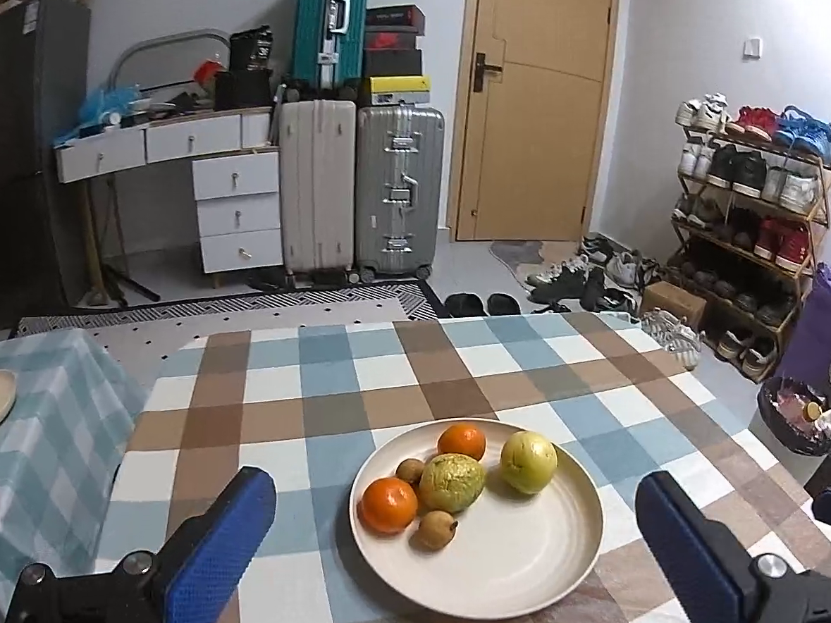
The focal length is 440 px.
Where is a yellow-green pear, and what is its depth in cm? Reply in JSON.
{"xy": [529, 461], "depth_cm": 33.4}
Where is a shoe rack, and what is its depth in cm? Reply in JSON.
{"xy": [749, 221], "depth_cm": 138.6}
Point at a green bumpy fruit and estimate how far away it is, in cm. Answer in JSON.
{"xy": [452, 483], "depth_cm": 31.1}
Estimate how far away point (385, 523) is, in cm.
29.2
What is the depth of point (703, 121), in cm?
138.2
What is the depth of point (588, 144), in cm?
236.4
